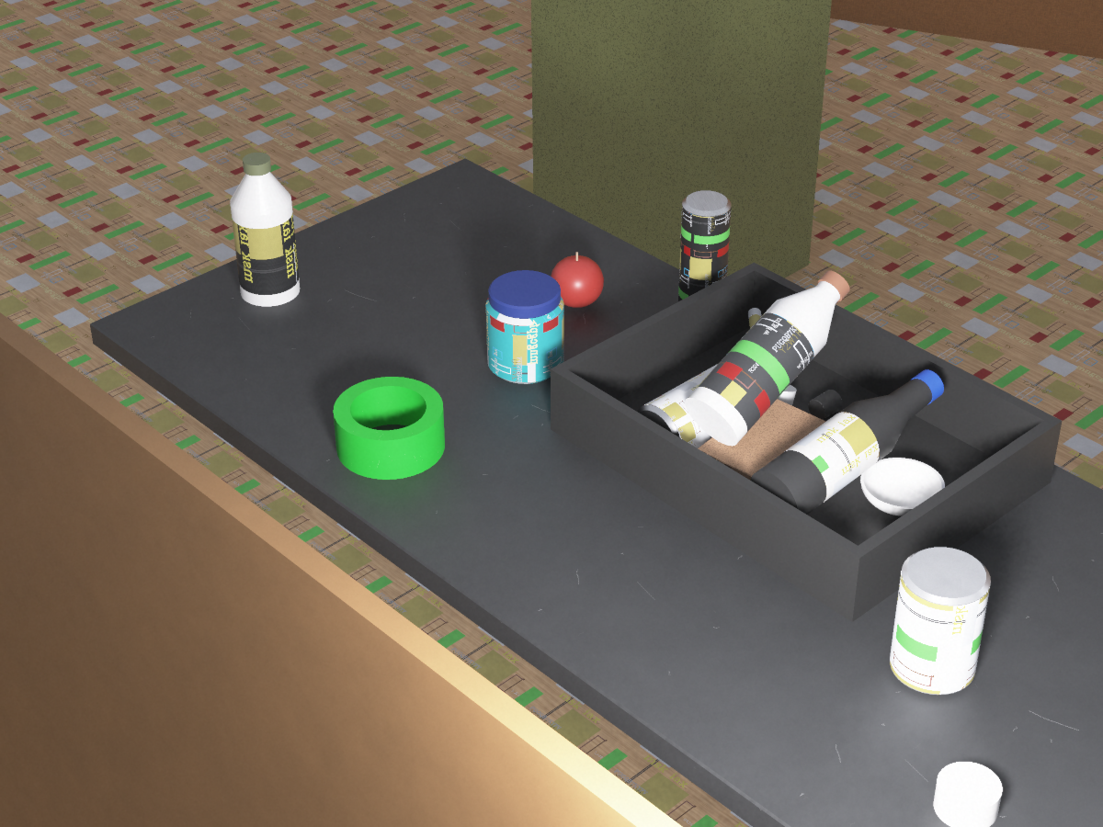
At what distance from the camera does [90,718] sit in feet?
6.046

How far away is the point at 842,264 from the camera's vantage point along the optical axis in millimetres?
4023

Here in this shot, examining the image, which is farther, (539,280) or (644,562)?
(539,280)

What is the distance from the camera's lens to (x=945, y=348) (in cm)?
376.5

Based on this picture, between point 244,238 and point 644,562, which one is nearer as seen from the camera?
point 644,562

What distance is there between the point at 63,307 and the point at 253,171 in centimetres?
193.5

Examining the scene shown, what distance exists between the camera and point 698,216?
81.35 inches

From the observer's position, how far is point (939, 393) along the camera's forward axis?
1.894 meters

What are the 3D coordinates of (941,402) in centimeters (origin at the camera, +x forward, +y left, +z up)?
(194.7, -39.4, 1.1)

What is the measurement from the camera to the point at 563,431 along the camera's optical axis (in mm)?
1955

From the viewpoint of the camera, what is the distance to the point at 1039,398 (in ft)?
11.901

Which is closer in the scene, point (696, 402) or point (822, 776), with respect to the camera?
point (822, 776)

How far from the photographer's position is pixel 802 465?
1.782 m

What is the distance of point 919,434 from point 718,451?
23.1 centimetres

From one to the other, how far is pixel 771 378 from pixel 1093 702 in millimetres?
426

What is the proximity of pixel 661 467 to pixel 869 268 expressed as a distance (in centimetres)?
225.1

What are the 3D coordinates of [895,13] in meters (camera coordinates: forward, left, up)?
(4.944, -0.882, 1.026)
